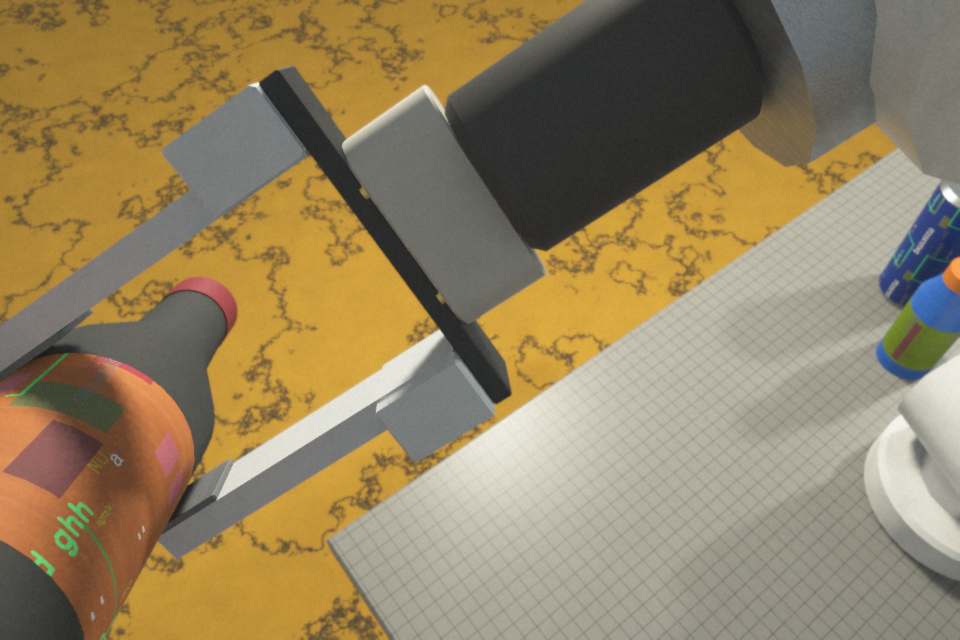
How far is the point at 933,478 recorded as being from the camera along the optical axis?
560 mm

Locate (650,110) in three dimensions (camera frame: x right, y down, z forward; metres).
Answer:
(0.039, -0.048, 0.172)

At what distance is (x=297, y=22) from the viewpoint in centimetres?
222.7

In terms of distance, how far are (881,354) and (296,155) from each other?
645 millimetres

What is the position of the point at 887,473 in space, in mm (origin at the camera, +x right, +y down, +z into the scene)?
(314, 118, 577)

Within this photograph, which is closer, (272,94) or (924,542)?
(272,94)

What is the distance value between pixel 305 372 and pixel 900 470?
1.12 m

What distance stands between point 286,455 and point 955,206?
61.8 cm

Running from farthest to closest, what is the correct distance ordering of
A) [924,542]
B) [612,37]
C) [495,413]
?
[495,413] → [924,542] → [612,37]

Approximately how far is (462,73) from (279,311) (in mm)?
910

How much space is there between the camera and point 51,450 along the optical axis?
0.558ft

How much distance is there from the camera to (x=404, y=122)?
0.18 metres

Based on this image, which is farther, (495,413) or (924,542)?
(495,413)

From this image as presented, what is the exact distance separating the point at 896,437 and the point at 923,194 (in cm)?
35.0

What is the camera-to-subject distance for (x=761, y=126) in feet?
0.66

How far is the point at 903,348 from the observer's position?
0.65m

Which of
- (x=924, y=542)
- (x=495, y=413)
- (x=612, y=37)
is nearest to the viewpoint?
(x=612, y=37)

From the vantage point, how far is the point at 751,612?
54.9 cm

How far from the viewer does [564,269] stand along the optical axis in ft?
5.36

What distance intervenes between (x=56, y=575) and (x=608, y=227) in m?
1.62

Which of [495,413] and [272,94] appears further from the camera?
[495,413]

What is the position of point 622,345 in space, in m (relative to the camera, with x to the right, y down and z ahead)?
(0.132, 0.024, 0.694)

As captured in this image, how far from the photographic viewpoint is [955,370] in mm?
518
